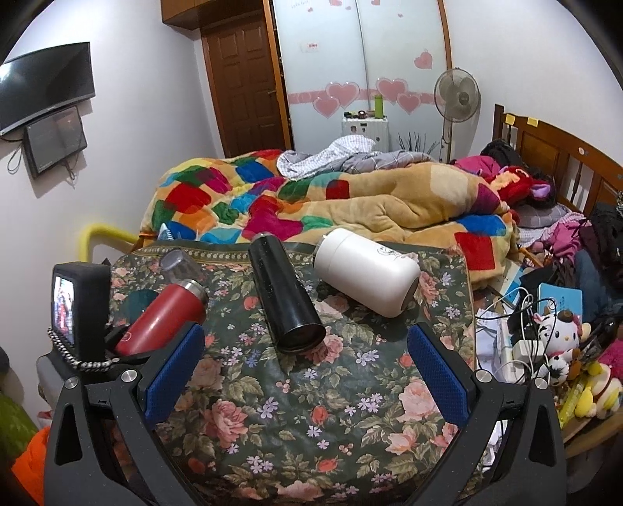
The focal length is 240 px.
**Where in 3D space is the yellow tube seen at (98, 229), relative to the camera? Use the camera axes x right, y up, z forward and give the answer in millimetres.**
(-1165, 158, 987)

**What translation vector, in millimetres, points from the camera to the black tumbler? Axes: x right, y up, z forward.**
(-9, -72, 248)

